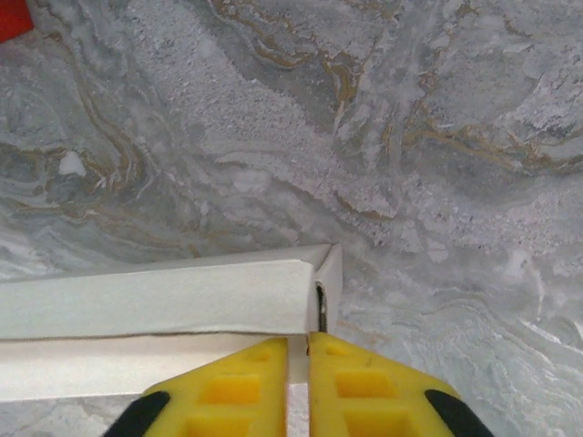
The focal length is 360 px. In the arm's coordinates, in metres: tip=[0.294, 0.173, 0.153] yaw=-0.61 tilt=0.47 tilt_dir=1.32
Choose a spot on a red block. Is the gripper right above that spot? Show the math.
Red block: pixel (15, 15)
Where the gripper would land: (296, 353)
Offset right in the picture ≈ -0.211 m
Offset up in the picture ≈ 0.176 m
Picture right, in the arm's axes = (cos(yaw), sin(yaw)) = (cos(-0.61), sin(-0.61)) = (0.820, -0.573)
Picture up, in the arm's axes = (-sin(yaw), cos(yaw)) = (0.573, 0.820)
Move = offset right × picture right + offset up × picture up = -0.211 × (0.820, -0.573) + 0.176 × (0.573, 0.820) = (-0.072, 0.265) m
Goal = tip + move = (0.294, 0.173) + (-0.072, 0.265) = (0.222, 0.438) m
Length of the move = √((-0.072)² + 0.265²) = 0.275 m
Lined up (within 0.02 m)? 0.275 ≥ 0.02, so no
